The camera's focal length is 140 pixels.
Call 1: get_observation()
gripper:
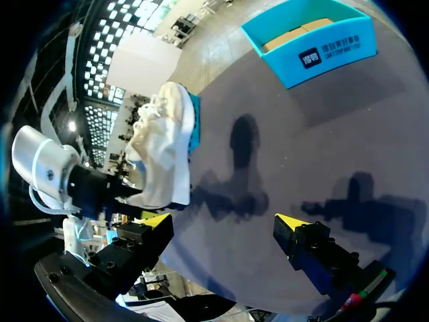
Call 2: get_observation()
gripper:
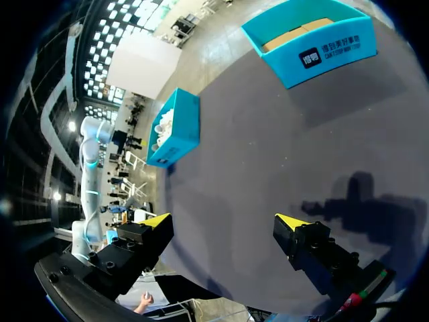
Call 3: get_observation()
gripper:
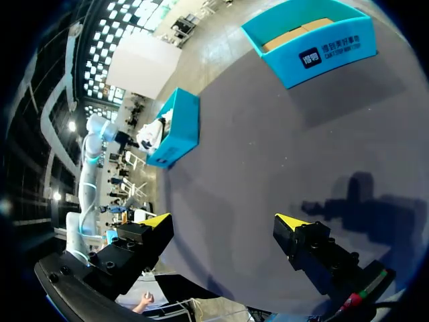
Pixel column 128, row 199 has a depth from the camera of 114.7 in.
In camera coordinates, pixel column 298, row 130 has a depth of 12.0 in.
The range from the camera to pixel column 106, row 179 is 217.8 in.
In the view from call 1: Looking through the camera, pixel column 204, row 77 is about 98.0 in away.
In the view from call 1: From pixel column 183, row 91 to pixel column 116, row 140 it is 320.1 in.
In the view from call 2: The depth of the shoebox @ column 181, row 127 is 21.9 in.
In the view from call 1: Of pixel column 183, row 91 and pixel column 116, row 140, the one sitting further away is pixel column 116, row 140.
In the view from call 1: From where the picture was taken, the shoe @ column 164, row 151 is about 9.1 in away.
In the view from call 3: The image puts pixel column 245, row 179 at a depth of 15.8 in.
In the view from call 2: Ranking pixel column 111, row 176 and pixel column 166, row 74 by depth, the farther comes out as pixel column 111, row 176.
